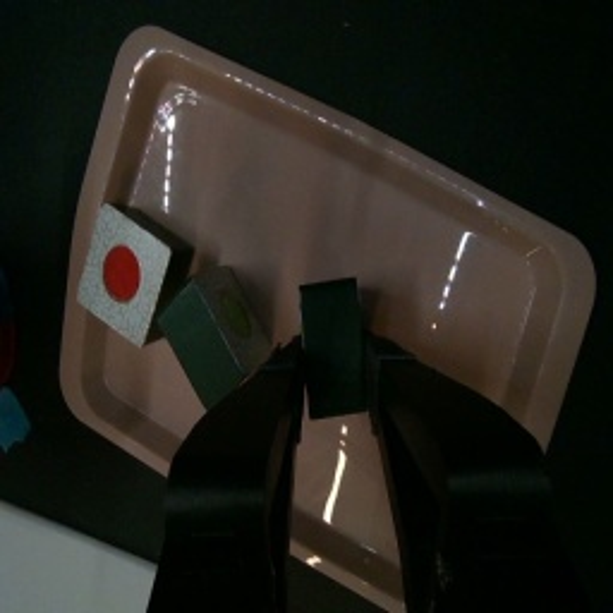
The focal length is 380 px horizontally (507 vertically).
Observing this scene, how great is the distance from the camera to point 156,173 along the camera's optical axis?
0.601 feet

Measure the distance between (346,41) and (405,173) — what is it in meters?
0.051

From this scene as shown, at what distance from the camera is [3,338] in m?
0.204

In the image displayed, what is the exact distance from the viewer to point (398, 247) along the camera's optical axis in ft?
0.548

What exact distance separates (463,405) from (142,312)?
0.141 metres

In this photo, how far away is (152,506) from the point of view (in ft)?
0.669

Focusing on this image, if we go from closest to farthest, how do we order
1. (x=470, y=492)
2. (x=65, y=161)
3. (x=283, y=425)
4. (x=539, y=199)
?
(x=470, y=492) → (x=283, y=425) → (x=539, y=199) → (x=65, y=161)

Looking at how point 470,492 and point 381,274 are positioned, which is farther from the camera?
point 381,274

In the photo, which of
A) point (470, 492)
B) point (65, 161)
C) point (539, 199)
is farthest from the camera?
point (65, 161)

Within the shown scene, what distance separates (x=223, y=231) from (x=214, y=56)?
0.058 meters

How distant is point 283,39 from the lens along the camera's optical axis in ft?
0.546

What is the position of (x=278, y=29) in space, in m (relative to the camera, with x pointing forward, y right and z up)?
(0.166, -0.013, 0.093)

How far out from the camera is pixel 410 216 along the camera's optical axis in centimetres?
16.5

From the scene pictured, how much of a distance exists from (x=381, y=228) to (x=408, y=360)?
66 mm

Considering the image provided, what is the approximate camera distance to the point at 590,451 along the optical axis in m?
0.164

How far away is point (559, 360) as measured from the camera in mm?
157

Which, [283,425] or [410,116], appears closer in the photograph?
[283,425]

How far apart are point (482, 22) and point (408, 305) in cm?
9.3

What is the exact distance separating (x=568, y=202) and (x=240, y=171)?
0.143 m

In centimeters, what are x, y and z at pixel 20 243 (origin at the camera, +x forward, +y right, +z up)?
(20.3, -15.8, 2.6)

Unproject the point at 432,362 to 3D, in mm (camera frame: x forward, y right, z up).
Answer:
(170, 56, -19)

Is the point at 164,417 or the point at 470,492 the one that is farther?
the point at 164,417

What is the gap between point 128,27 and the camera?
17.8 centimetres
